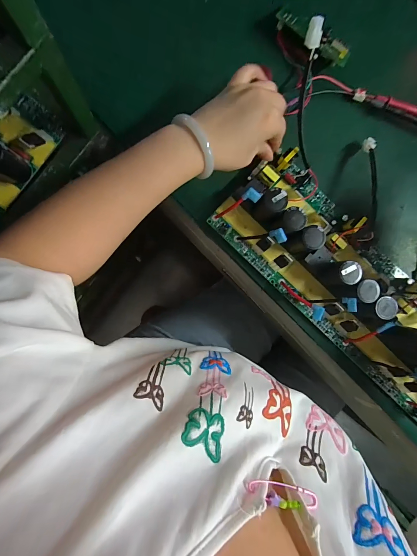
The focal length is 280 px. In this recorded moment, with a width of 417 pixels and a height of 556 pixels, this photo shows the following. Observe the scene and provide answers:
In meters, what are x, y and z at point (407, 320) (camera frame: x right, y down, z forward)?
(0.278, 0.060, 0.386)

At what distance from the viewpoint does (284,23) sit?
352mm

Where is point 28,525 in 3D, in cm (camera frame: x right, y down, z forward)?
(-8.3, 11.4, 12.7)

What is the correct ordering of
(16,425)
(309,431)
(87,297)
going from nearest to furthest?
(16,425)
(309,431)
(87,297)

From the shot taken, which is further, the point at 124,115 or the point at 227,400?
the point at 124,115

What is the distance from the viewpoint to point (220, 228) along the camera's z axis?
0.360m

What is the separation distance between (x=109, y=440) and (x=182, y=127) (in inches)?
10.09

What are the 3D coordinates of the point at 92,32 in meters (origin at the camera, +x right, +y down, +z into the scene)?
(-0.137, -0.290, 0.326)

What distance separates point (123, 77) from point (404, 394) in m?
0.566

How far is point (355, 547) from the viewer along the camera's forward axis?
0.676ft

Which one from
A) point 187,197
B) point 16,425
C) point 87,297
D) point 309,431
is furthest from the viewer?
point 87,297

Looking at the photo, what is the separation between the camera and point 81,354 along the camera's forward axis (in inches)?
8.55

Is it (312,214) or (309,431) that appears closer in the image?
(309,431)

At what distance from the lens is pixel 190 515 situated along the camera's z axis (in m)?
0.157

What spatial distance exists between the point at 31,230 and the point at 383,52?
546mm

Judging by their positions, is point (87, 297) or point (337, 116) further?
point (87, 297)

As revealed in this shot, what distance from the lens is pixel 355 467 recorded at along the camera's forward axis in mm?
255

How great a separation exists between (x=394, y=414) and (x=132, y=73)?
58.5 centimetres

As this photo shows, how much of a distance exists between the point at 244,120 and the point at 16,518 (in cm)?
31.7

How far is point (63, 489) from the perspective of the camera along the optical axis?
5.64 inches

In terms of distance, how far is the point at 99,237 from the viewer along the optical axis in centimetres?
26.9

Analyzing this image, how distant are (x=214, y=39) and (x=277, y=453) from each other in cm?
50.7

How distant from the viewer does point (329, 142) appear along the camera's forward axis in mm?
393
